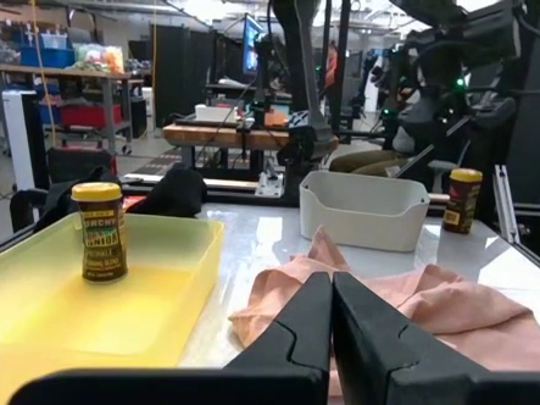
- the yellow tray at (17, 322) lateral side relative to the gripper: left
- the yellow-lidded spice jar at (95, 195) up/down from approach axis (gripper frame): down 6.0cm
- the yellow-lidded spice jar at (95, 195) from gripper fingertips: 38.8cm
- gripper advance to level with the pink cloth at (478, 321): 25.6cm
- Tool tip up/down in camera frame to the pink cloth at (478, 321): down
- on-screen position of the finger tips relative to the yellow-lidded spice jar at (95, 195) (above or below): below
